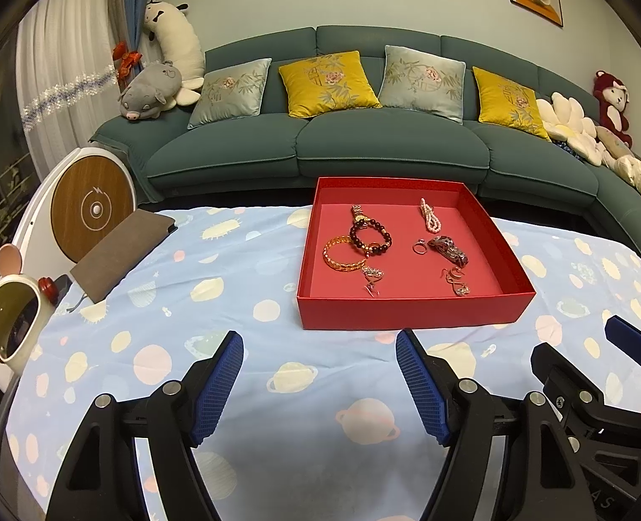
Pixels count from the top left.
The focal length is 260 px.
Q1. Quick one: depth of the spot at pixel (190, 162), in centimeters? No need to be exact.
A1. 90 centimeters.

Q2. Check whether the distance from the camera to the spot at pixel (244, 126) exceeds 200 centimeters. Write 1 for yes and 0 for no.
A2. 0

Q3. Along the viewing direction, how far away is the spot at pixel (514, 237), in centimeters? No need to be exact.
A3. 33 centimeters.

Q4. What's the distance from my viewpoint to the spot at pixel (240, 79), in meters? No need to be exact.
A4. 1.03 meters.

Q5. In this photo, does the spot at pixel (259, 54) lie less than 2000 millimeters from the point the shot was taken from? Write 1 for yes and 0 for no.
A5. 1

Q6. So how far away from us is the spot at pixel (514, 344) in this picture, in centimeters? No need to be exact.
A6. 21 centimeters.

